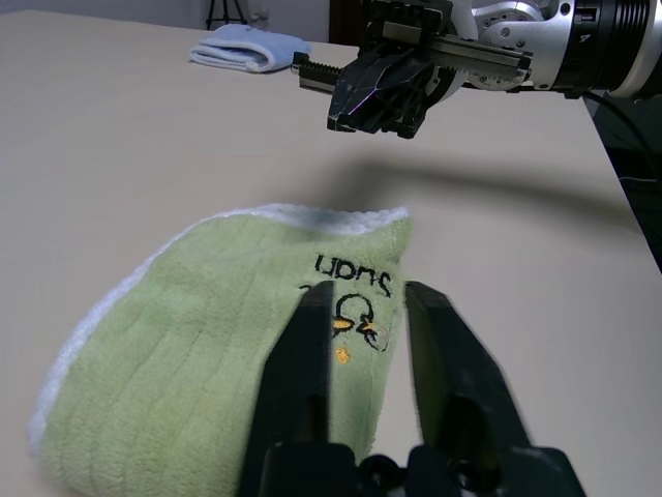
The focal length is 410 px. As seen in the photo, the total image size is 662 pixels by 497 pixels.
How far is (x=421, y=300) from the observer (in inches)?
4.18

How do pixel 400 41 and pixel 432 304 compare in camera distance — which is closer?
pixel 432 304

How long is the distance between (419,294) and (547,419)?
0.140 m

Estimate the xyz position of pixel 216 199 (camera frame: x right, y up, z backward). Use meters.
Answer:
(-0.093, 0.046, -0.335)

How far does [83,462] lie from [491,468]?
0.549 ft

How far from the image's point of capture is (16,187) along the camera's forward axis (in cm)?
33.4

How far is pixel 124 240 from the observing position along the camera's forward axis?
11.31 inches

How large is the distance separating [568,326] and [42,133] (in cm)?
50.2

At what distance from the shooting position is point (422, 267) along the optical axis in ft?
0.923

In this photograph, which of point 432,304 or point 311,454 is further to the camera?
point 432,304

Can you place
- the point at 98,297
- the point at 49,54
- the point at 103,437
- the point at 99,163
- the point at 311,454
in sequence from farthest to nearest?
the point at 49,54
the point at 99,163
the point at 98,297
the point at 103,437
the point at 311,454

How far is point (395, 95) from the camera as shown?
0.199 m

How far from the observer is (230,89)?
54.7 centimetres

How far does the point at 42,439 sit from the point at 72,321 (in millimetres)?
76

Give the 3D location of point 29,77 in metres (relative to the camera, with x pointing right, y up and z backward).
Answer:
(-0.408, 0.244, -0.549)

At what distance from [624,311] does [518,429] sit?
0.245 metres

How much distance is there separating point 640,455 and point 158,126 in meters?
0.478

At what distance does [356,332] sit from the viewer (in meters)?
0.201

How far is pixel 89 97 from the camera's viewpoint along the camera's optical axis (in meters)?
0.499

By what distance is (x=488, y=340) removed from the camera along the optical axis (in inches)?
9.25

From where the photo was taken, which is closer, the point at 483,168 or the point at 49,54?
the point at 483,168

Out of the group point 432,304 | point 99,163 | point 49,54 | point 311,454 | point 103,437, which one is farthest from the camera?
point 49,54

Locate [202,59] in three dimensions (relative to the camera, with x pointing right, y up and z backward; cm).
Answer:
(-20.0, 30.8, -63.4)
